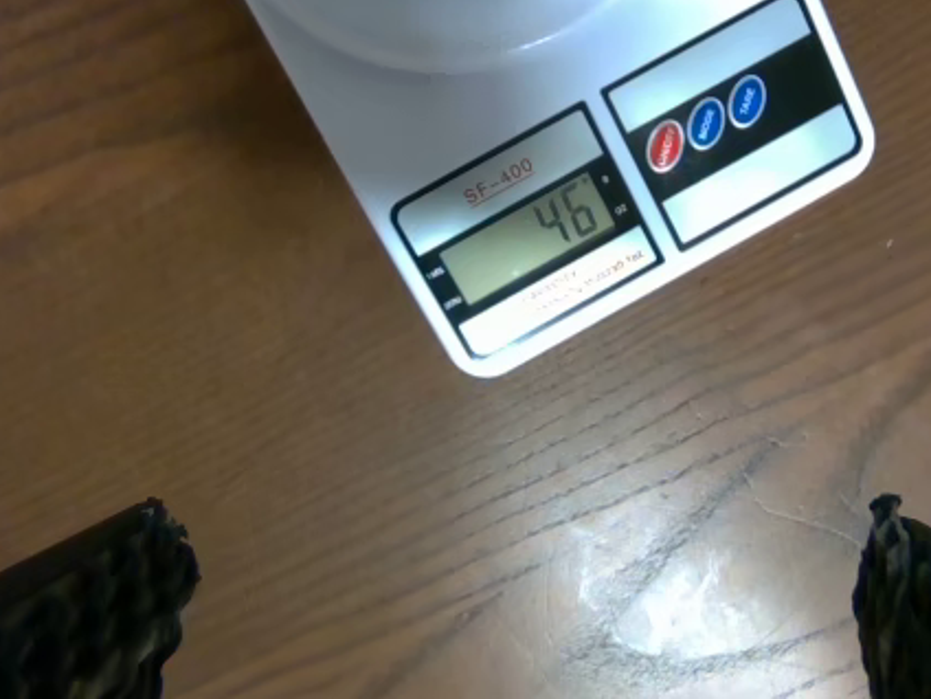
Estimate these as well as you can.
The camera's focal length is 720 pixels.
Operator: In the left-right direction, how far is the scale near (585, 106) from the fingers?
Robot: Right by 17 millimetres
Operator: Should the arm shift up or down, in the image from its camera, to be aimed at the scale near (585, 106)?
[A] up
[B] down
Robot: [A]
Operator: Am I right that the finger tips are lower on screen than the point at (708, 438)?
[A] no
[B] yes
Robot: [B]
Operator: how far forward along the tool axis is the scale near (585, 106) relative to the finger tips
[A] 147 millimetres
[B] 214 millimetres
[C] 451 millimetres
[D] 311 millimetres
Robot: [A]
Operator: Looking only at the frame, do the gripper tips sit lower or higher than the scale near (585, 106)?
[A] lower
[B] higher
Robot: [A]
